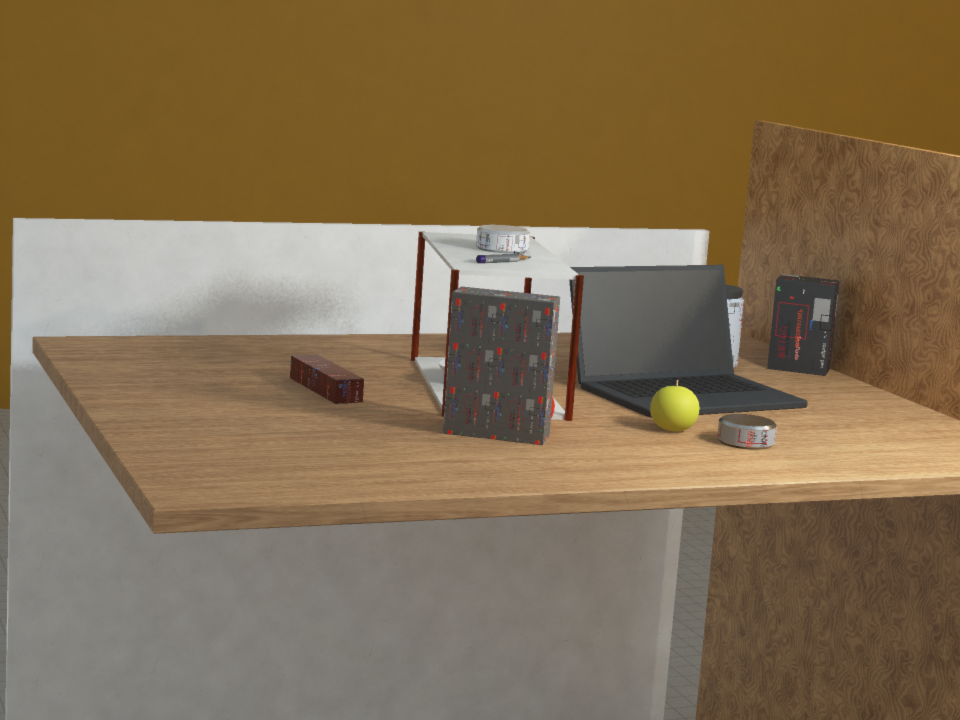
**Question:** What is the Euclidean distance between the marker @ [500, 258] and the point at [694, 406] (meters)?
**Answer:** About 0.37m

**Question:** From the point at [663, 28], how far is the box @ [327, 379] (meters)?
**Answer:** About 3.73m

**Question:** Which one's nearer, the box @ [327, 379] or the point at [681, 260]?
**Answer:** The box @ [327, 379]

**Question:** Tell me how far into the scene the marker @ [500, 258] sits, measured from the camera. I need it in meters.
**Answer:** About 2.74m

**Question:** Tell me the distance from the camera to the point at [770, 351]. I need it in meters.
**Answer:** About 3.21m

**Question:** How far off is the point at [201, 312] from whoever took this picture (meters)?
**Answer:** About 3.35m

**Question:** Which one is more in the foreground, the point at [120, 598] or the point at [694, 406]?
**Answer:** The point at [694, 406]

